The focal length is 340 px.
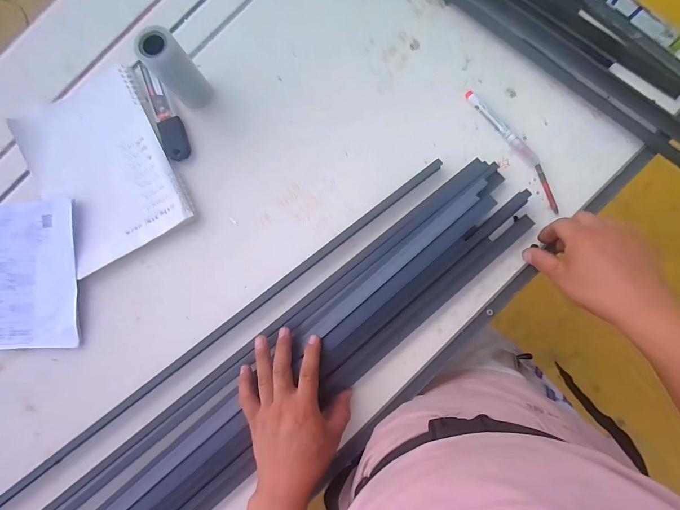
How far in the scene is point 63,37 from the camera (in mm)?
530

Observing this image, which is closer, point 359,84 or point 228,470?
point 228,470

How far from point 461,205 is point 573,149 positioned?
176 millimetres

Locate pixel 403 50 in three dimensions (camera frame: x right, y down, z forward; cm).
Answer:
(9.0, -28.7, 47.2)

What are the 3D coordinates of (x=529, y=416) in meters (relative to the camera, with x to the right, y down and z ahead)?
(0.188, 0.160, 0.333)

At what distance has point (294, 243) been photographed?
46.4cm

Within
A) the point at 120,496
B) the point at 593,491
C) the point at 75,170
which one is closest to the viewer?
the point at 593,491

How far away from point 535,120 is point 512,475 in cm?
42.2

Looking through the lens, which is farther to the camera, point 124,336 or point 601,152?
point 124,336

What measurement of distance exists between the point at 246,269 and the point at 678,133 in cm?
57.9

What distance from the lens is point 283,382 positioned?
38.1 cm

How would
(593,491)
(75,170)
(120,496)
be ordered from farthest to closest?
(75,170) > (120,496) > (593,491)

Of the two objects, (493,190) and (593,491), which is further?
(493,190)

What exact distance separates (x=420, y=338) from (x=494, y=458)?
0.180m

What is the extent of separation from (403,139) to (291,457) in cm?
41.4

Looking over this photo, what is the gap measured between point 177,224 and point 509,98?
48.1 cm

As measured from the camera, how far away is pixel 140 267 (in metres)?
0.469

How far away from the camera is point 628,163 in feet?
1.413

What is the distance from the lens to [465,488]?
10.06 inches

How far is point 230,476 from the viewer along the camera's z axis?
432 millimetres

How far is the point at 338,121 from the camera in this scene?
0.472 meters

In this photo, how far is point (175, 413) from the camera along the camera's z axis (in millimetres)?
434

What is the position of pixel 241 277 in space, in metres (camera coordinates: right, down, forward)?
(-0.137, 0.032, 0.465)
